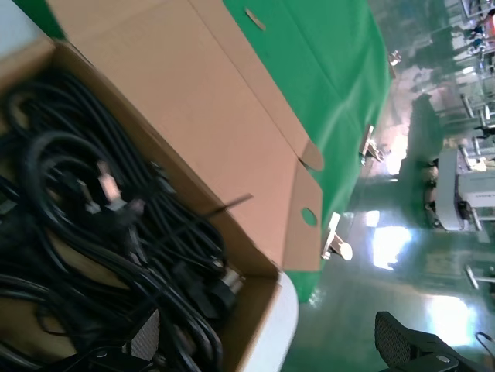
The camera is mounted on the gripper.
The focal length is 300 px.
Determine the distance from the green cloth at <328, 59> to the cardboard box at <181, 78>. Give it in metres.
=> 0.328
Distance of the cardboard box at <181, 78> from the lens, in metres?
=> 0.251
